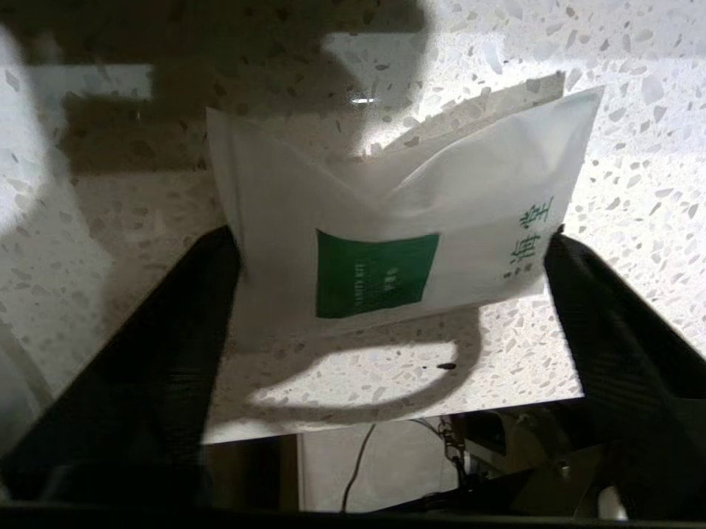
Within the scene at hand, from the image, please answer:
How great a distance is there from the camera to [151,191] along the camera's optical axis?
0.118 metres

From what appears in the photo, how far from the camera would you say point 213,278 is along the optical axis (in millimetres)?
104

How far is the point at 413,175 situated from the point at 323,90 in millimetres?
31

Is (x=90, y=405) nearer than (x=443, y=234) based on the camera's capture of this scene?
Yes

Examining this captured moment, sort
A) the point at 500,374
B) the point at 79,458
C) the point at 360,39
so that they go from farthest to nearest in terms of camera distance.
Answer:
the point at 500,374
the point at 360,39
the point at 79,458

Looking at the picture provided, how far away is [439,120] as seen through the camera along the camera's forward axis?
0.118 metres

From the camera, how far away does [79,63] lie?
10.2cm

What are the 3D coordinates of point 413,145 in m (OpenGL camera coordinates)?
(0.016, 0.030, -0.121)

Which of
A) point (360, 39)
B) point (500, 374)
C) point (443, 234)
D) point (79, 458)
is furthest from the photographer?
point (500, 374)

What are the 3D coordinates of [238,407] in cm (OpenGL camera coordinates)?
(-3.9, -4.8, -16.1)

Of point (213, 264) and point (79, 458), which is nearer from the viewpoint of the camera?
point (79, 458)

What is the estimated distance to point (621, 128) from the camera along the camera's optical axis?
125 millimetres

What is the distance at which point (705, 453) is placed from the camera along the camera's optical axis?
0.068 meters

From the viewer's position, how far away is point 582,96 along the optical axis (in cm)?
11.7

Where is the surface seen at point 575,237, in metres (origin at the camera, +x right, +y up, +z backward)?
(0.067, 0.008, -0.141)

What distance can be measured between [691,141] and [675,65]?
0.077ft

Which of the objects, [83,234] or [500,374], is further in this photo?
[500,374]

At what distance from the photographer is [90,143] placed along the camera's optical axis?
4.35 inches

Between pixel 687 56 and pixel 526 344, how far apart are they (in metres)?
0.095

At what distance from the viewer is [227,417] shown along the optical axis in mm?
163

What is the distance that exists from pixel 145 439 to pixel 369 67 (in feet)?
0.292

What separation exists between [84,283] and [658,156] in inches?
6.38

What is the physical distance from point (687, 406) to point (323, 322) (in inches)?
3.69
